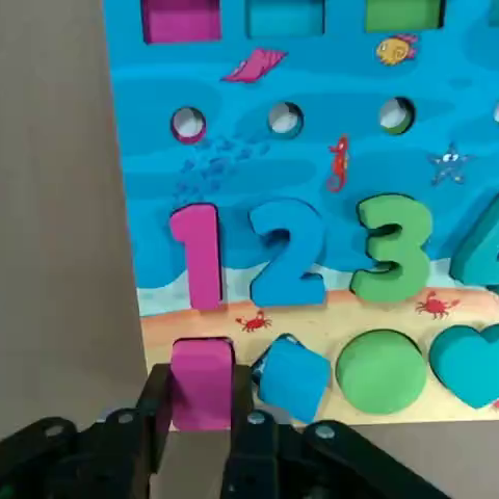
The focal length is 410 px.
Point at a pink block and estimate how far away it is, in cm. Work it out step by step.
Location: (203, 363)
Edges: (203, 339), (203, 429)
Size in the image = 429 - 339 = 90 px
Real size ≈ 3.4 cm
Depth = focal length * real size / size in the image = 410 * 3.4 / 90 = 15.5 cm
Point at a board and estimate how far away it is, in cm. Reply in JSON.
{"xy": [337, 163], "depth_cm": 14.4}
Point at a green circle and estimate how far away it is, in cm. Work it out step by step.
Location: (381, 368)
Edges: (342, 391), (419, 353)
Size in the image = sqrt((419 - 342)^2 + (391 - 353)^2) = 86 px
Real size ≈ 3.4 cm
Depth = focal length * real size / size in the image = 410 * 3.4 / 86 = 16.2 cm
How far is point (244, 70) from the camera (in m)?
0.135
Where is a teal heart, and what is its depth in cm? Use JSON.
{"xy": [484, 364], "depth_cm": 15.9}
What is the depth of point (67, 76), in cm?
14.0
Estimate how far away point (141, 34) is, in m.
0.133
